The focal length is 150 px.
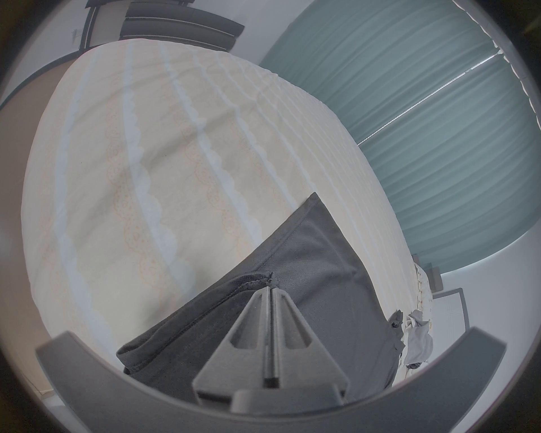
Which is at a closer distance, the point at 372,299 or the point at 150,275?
the point at 150,275

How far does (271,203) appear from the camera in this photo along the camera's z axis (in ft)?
0.58

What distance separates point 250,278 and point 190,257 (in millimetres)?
51

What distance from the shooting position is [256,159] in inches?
7.49

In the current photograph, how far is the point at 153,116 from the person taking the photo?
11.7 centimetres

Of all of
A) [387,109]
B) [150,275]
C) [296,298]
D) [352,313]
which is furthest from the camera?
[387,109]

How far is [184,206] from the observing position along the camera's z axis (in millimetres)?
116

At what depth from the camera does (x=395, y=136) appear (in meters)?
0.92

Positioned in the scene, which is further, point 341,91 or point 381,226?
point 341,91

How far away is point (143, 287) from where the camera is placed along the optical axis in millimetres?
77

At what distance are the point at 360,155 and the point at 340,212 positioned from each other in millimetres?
801

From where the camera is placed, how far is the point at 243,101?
0.23 m

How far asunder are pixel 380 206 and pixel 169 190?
76.0 cm

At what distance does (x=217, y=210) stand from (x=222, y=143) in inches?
3.56

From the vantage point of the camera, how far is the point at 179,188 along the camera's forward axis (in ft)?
0.39

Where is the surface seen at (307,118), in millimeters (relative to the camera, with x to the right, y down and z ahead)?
(127, -326, 424)

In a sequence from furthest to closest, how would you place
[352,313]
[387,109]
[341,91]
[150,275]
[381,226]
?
[341,91]
[387,109]
[381,226]
[352,313]
[150,275]

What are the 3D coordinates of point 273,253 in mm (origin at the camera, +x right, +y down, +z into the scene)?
(4, 37, 146)

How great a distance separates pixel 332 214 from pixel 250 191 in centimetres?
16.6

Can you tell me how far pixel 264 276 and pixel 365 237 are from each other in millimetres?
313

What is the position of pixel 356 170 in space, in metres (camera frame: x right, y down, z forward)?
(0.349, -0.187, 0.525)

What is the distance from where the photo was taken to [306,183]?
241 mm

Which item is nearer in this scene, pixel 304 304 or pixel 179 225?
pixel 179 225
